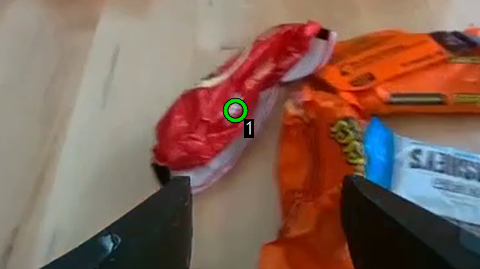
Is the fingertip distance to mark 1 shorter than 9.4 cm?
yes
